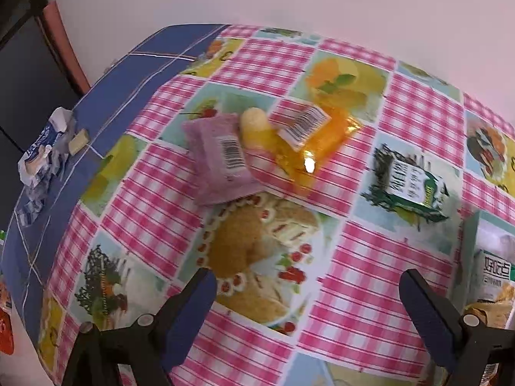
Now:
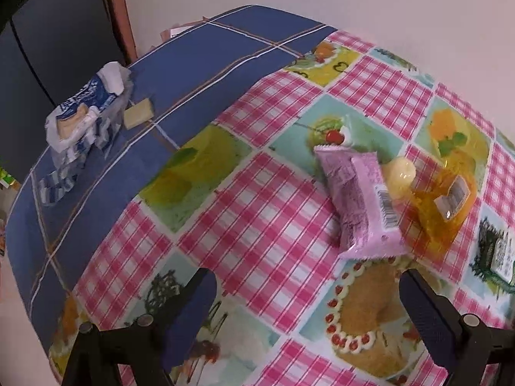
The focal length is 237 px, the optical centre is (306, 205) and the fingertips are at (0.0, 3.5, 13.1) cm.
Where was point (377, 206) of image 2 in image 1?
[218, 153]
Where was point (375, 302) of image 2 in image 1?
[243, 243]
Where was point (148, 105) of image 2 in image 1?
[84, 133]
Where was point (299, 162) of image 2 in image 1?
[178, 142]
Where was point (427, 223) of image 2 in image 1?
[280, 158]
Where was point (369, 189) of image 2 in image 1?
[211, 141]
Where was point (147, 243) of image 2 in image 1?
[84, 230]
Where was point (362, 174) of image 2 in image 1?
[206, 131]
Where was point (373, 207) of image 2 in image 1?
[214, 154]
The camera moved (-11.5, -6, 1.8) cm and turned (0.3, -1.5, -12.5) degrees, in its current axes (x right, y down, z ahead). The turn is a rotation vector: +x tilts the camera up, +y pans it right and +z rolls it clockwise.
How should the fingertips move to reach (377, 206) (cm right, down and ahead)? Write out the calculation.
In image 1: (218, 153)
Lens distortion: small
Without the rotation = (218, 153) rotated by (-0.3, 1.5, 12.5) degrees = (238, 138)
Parallax in x = 238 - 377 = -139 px
Pixels from centre = 238 - 306 = -68 px
Depth = (focal length * move right - pixels from centre * move ahead) / parallax = (237 * (-11.5) - (-68) * 1.8) / (-139) = (-2725.5 - (-122.4)) / (-139) = -2603.1 / (-139) = 18.7 cm
Right of the camera: about 5.8 cm
Down from the camera: about 0.1 cm
From the fingertips = (right, down, depth) - fingertips = (5.8, 0.1, 18.7) - (0.0, 3.5, 13.1) = (5.8, -3.4, 5.6) cm
Between the fingers? no
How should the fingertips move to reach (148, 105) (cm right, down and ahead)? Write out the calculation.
In image 1: (84, 133)
Lens distortion: too large to triangulate
Estimated depth: about 22.3 cm
Right of the camera: about -19.2 cm
Down from the camera: about -12.2 cm
From the fingertips = (right, down, depth) - fingertips = (-19.2, -12.2, 22.3) - (0.0, 3.5, 13.1) = (-19.2, -15.7, 9.2) cm
Between the fingers? no
